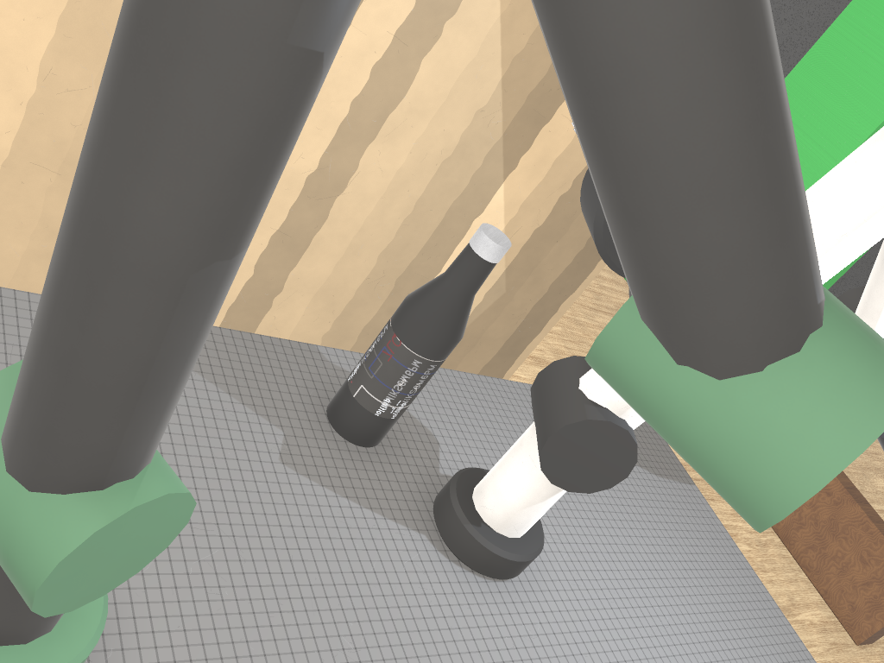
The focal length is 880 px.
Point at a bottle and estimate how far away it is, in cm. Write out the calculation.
Location: (413, 344)
Opposite edges: (394, 313), (448, 354)
Apparent size = sqrt((448 - 394)^2 + (354 - 313)^2) = 68 px
True size ≈ 5.8 cm
Distance from the camera = focal length * true size / apparent size = 880 * 5.8 / 68 = 75.1 cm
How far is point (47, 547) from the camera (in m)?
0.38
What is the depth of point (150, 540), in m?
0.44
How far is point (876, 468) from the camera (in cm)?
358.3
